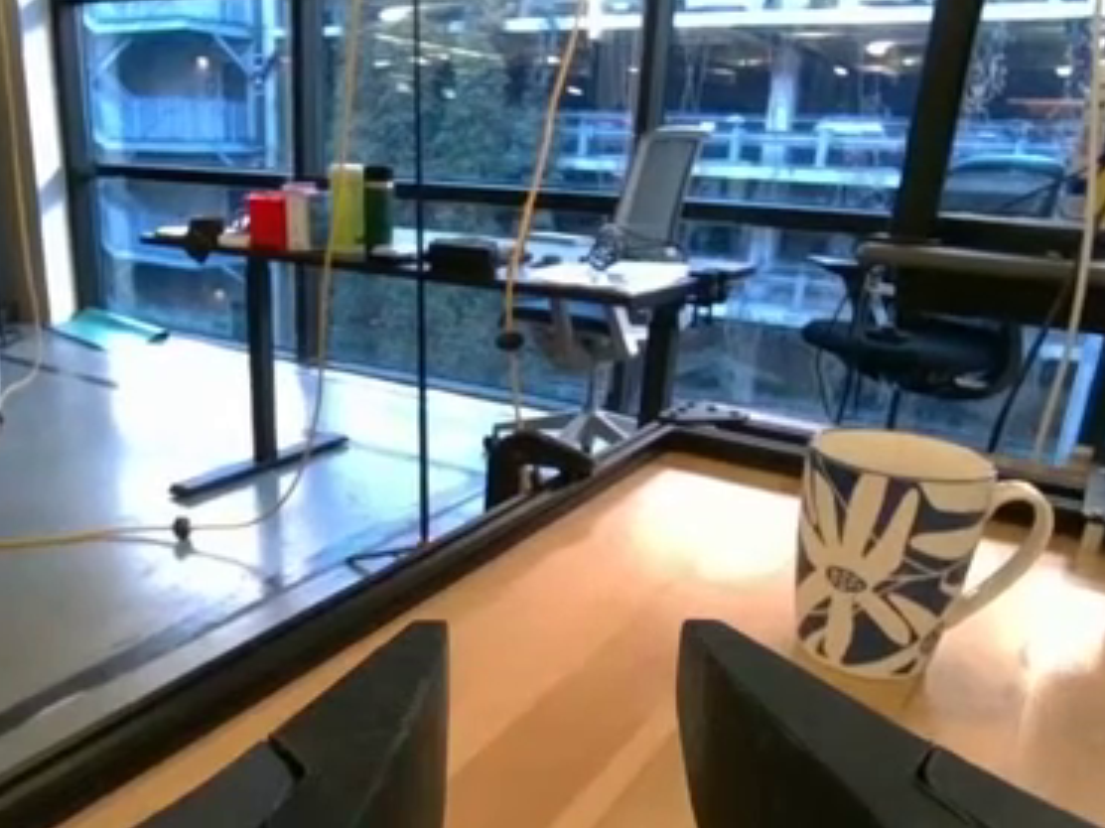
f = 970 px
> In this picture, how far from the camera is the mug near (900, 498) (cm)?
about 44 cm
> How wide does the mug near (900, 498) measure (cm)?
about 11 cm
